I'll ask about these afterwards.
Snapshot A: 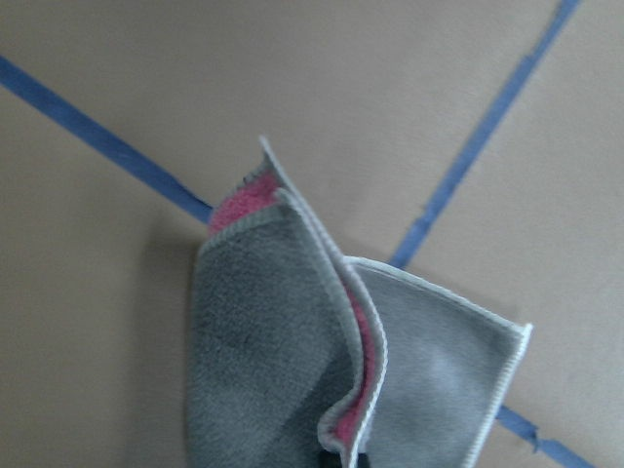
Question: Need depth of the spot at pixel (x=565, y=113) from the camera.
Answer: Depth: 0.255 meters.

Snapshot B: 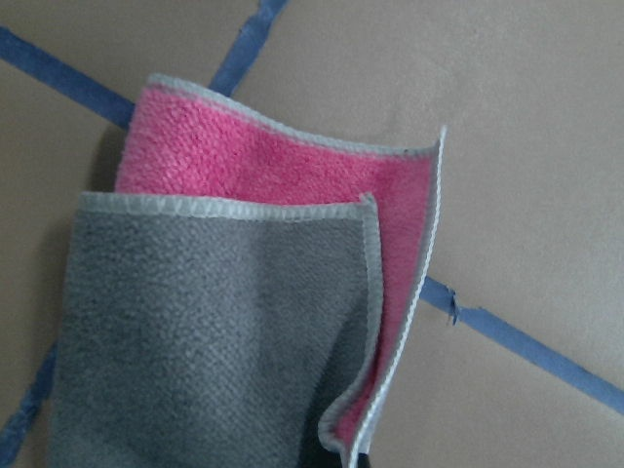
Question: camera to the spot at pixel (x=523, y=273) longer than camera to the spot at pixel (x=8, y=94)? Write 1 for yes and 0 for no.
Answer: 1

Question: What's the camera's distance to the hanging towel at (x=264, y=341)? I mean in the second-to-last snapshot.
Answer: Looks like 0.196 meters.

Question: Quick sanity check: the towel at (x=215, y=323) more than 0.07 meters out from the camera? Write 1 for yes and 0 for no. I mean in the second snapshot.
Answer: 1

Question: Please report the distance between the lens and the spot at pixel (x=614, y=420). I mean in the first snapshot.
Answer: Estimated at 0.274 meters.

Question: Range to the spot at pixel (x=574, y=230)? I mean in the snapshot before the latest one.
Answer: I'd say 0.261 meters.

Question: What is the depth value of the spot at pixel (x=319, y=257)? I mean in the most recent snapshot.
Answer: About 0.168 meters.

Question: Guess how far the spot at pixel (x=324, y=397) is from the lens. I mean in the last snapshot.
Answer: Roughly 0.154 meters.

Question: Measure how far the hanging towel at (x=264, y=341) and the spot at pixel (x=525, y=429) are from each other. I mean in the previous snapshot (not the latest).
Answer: About 0.169 meters.

